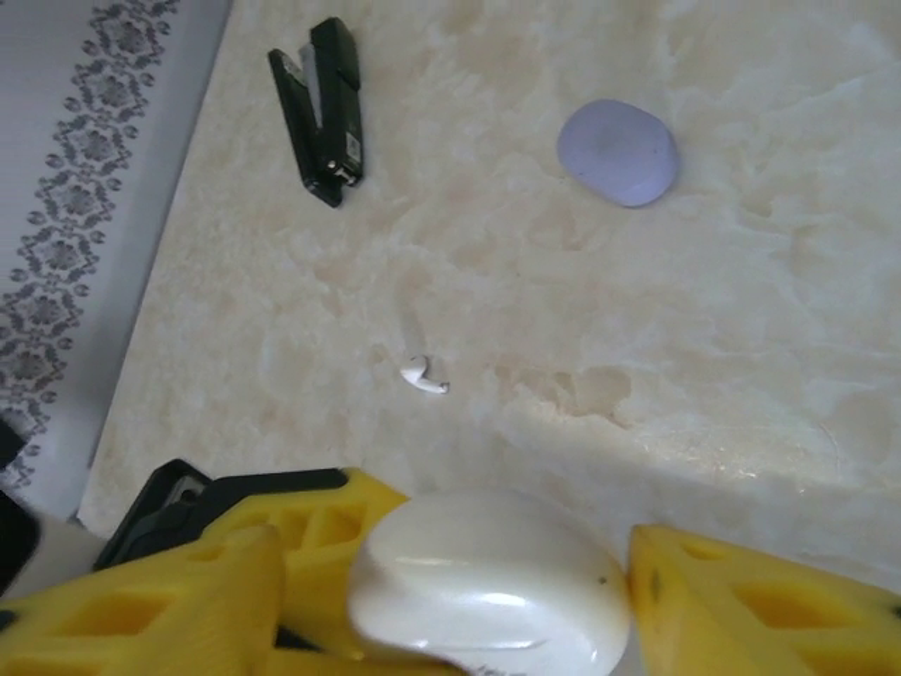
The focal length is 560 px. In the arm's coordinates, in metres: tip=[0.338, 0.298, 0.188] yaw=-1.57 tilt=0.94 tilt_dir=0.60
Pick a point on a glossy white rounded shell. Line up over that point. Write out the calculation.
Glossy white rounded shell: pixel (486, 583)
Where the gripper would land: (454, 553)
Offset right in the picture: about 0.010 m
Offset up in the picture: about -0.003 m
Picture right, in the arm's axes = (cos(yaw), sin(yaw)) = (cos(-1.57), sin(-1.57)) = (0.001, -1.000)
Picture up, in the arm's axes = (-sin(yaw), cos(yaw)) = (1.000, 0.001)
Move = offset right * picture right + offset up * picture up = 0.010 * (0.001, -1.000) + (-0.003) * (1.000, 0.001) = (-0.003, -0.010) m
New position = tip + move = (0.338, 0.298) + (-0.003, -0.010) = (0.335, 0.288) m
Length of the move = sqrt((-0.003)^2 + (-0.010)^2) = 0.010 m
Lined up to begin with (within 0.02 m)? 0.010 < 0.02, so yes
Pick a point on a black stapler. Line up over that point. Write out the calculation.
Black stapler: pixel (321, 107)
Where the gripper would land: (454, 553)
Offset right in the picture: about -0.222 m
Offset up in the picture: about 0.286 m
Picture right, in the arm's axes = (cos(yaw), sin(yaw)) = (cos(-1.57), sin(-1.57)) = (0.001, -1.000)
Picture up, in the arm's axes = (-sin(yaw), cos(yaw)) = (1.000, 0.001)
Move = offset right * picture right + offset up * picture up = -0.222 * (0.001, -1.000) + 0.286 * (1.000, 0.001) = (0.286, 0.222) m
New position = tip + move = (0.338, 0.298) + (0.286, 0.222) = (0.624, 0.520) m
Length of the move = sqrt(0.286^2 + 0.222^2) = 0.362 m
Lined up to begin with (within 0.02 m)? 0.362 >= 0.02, so no
